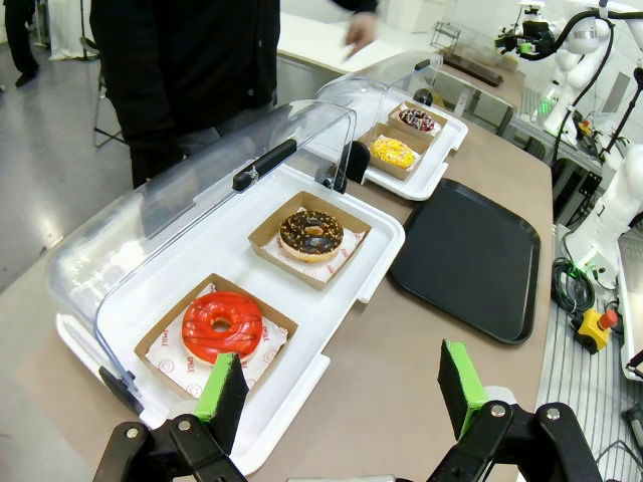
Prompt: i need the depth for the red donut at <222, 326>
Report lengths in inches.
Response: 15.8 in.

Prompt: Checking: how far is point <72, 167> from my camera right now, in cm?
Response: 168.4 cm.

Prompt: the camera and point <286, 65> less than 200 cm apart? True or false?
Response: True.

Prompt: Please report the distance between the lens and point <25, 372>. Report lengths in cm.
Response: 32.6 cm.

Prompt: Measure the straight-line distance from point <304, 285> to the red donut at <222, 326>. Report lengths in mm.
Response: 135 mm.

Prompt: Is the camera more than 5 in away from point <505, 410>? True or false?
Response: False.

